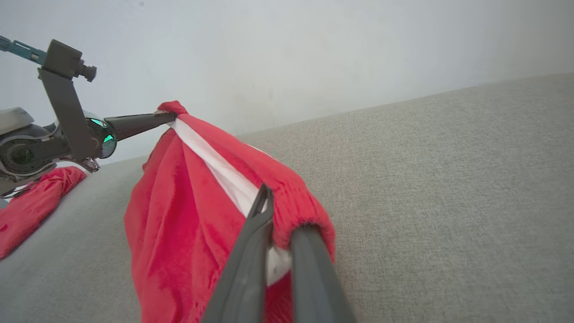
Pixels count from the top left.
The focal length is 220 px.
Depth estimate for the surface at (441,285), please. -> 12.3 cm
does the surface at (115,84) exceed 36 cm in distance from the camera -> yep
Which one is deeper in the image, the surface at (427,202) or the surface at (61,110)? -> the surface at (61,110)
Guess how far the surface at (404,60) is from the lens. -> 42.1 cm
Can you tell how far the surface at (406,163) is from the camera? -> 20.1 cm
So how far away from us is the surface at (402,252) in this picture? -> 14.3 cm
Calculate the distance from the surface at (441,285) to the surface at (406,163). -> 11.0 cm
